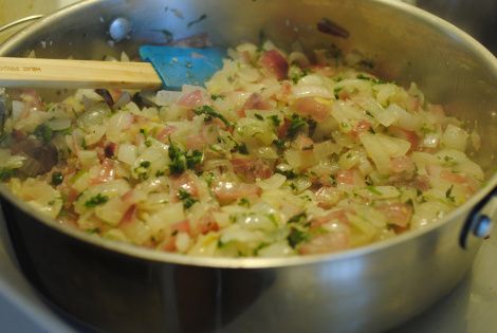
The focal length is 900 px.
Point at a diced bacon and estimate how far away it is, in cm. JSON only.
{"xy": [326, 243], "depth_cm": 43.4}
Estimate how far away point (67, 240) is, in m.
0.42
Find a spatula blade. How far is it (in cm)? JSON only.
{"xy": [183, 63], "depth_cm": 58.9}
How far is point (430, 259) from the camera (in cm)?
43.1
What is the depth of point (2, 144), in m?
0.52
